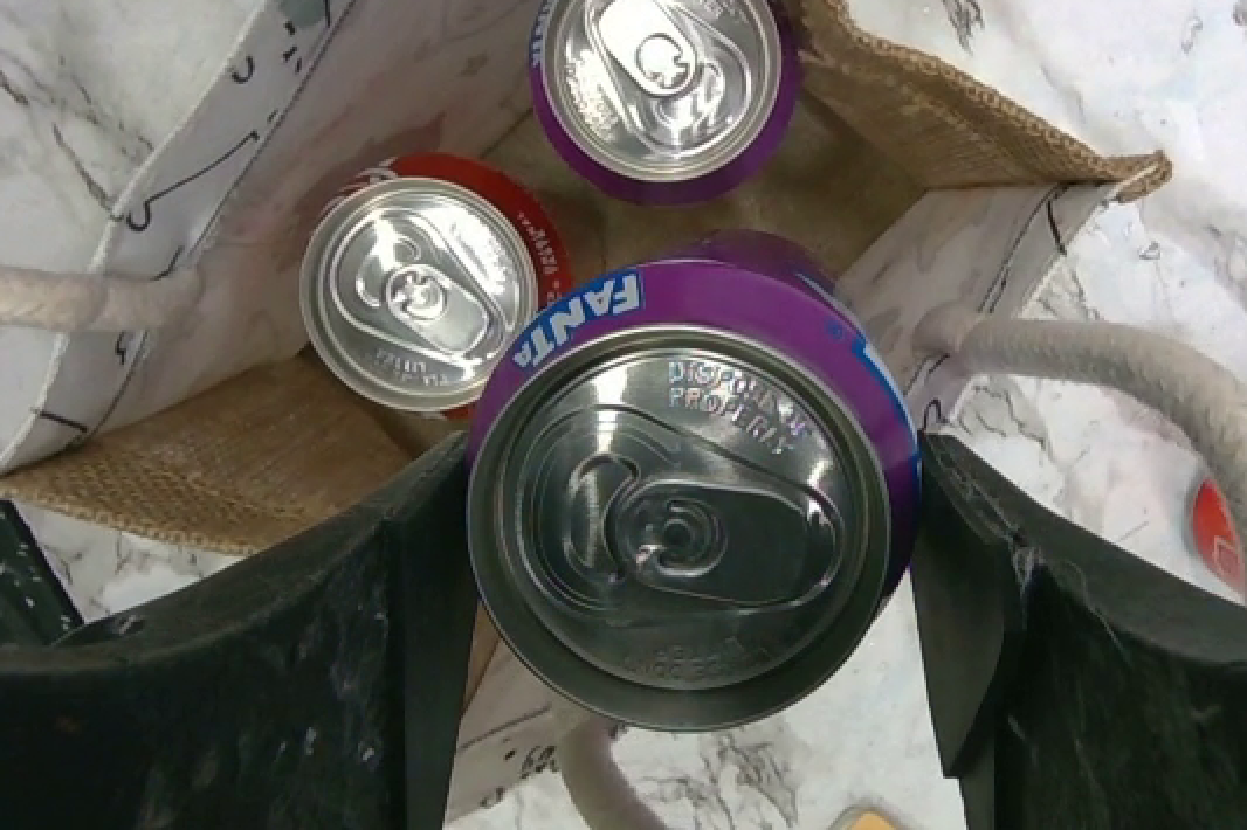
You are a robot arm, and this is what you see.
- Please tell me whether the red-rimmed can located at (x=436, y=258) or the purple can located at (x=696, y=480) is farther from the camera.
(A) the red-rimmed can (B) the purple can
- A
- Any idea how wide the purple can located at (x=696, y=480) is?
(A) 0.060 m (B) 0.338 m (C) 0.190 m (D) 0.106 m
- A
